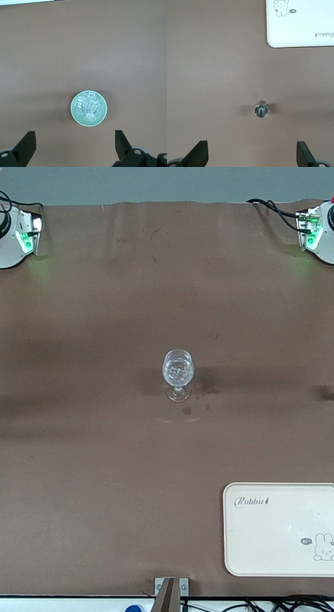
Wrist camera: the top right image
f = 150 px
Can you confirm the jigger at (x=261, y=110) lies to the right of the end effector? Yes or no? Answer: Yes.
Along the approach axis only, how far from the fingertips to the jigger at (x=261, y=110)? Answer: About 13.9 inches.
